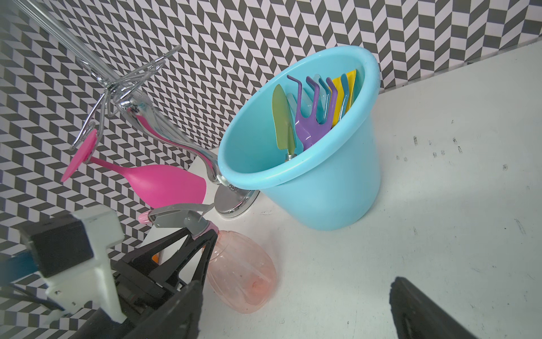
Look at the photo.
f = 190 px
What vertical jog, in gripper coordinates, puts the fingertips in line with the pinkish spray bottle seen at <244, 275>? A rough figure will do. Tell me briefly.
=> Move 15 cm down.
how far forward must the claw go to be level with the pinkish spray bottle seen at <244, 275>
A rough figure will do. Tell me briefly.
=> 12 cm from the fingertips.
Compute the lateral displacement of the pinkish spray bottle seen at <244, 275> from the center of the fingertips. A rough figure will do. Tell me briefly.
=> It comes to 6 cm left.
